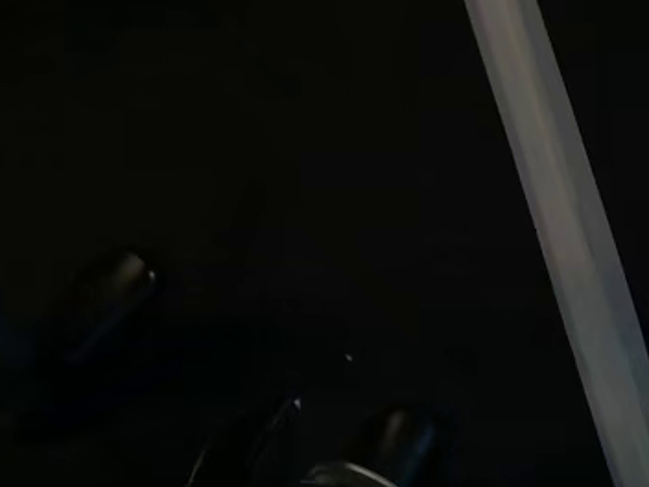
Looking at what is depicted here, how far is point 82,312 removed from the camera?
683mm

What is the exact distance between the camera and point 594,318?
62.0 centimetres

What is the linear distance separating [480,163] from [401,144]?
0.235 ft

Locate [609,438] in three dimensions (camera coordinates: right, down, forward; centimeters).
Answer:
(24.6, 16.8, 60.7)

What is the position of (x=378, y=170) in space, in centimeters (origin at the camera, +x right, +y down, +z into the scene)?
(4.9, -6.3, 66.1)

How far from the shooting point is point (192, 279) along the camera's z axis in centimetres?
67.6

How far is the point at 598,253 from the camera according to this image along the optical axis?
0.625m

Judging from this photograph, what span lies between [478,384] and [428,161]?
20.0 cm

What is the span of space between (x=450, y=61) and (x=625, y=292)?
25.4 centimetres

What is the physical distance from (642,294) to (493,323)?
0.133m

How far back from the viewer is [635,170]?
629 mm

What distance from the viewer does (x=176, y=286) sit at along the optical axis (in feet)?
2.214

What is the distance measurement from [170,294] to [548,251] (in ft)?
1.095

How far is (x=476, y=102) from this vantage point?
0.654m

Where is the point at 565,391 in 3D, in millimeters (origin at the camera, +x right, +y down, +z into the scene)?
(209, 128, 618)

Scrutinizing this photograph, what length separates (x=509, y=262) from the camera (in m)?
0.637

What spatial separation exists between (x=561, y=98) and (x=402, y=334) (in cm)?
24.9

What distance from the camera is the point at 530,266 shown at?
2.078 ft
